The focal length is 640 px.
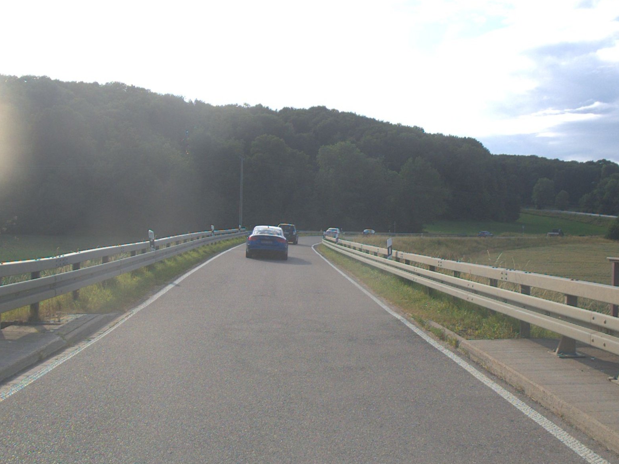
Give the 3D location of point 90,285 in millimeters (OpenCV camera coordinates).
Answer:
(-4274, 1001, 12458)

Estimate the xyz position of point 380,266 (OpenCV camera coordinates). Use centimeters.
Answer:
(217, 100, 1985)

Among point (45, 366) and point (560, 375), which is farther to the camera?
point (45, 366)

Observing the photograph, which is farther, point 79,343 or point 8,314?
point 8,314

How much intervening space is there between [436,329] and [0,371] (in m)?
5.89

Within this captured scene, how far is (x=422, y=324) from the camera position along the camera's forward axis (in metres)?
10.0

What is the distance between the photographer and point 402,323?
1015 cm

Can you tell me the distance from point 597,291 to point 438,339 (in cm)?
257

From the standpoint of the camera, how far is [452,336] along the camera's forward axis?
8.83 m

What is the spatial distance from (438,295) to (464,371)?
596 centimetres

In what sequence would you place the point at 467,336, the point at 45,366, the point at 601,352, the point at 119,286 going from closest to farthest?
1. the point at 45,366
2. the point at 601,352
3. the point at 467,336
4. the point at 119,286

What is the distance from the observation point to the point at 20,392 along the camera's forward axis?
548cm

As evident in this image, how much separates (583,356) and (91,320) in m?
6.43

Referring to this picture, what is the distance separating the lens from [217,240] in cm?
3709

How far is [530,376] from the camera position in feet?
20.2

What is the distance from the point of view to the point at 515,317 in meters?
8.99

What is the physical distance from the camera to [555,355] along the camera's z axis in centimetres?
687

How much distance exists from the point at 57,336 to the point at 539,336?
5.86 m

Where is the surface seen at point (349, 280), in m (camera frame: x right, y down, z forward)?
(1.07, 1.26, 17.37)

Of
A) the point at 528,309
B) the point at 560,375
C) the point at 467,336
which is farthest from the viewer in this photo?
the point at 467,336

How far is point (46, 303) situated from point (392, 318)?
224 inches

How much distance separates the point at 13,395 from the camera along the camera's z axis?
5.42 meters

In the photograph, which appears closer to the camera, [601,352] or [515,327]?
[601,352]
